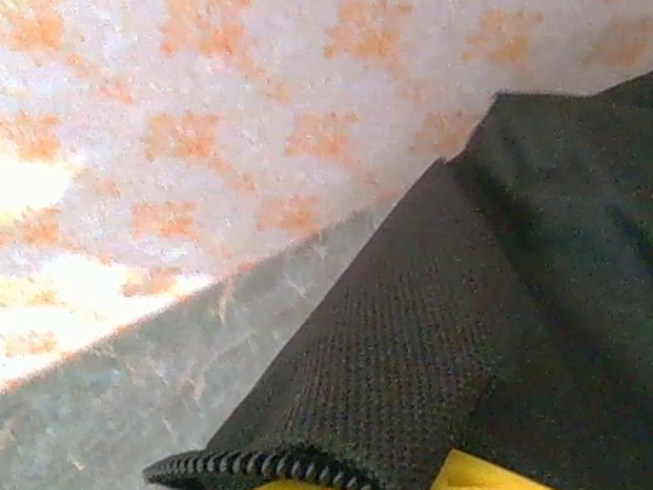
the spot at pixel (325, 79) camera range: 43.6cm.
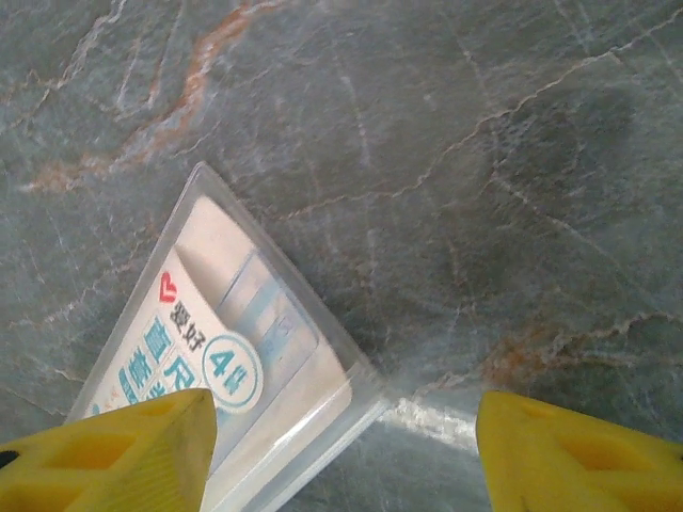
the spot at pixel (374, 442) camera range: 11.9cm.
